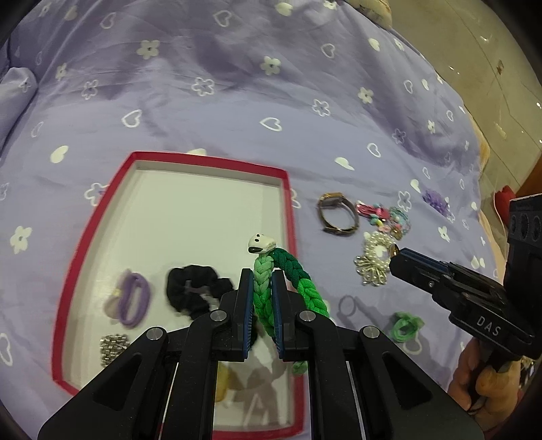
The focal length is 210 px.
Operator: What's the camera's distance to the purple scrunchie at pixel <437, 201>?
A: 35 cm B: 149 cm C: 72 cm D: 17 cm
Robot: A: 35 cm
Operator: What's the camera's distance to the spot at pixel <289, 353>?
A: 1 cm B: 4 cm C: 7 cm D: 2 cm
Robot: C: 7 cm
Operator: What's the camera's distance to the red-rimmed tray at pixel <288, 203>?
A: 43 cm B: 24 cm
Robot: B: 24 cm
Operator: What's the camera's distance to the black scrunchie at pixel <193, 291>?
A: 8 cm B: 16 cm C: 4 cm
Robot: B: 16 cm
